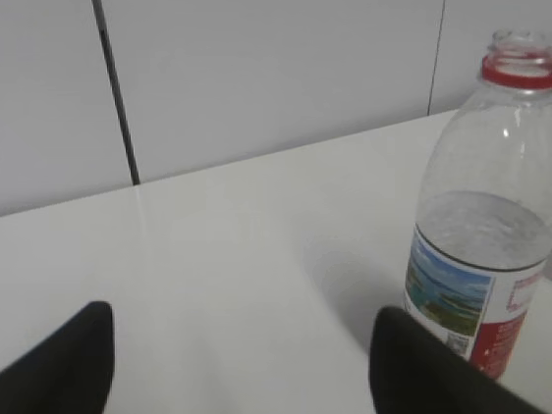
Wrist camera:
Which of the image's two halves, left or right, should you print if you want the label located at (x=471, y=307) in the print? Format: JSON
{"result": "right"}
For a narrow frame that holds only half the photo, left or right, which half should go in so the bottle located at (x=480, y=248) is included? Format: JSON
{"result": "right"}
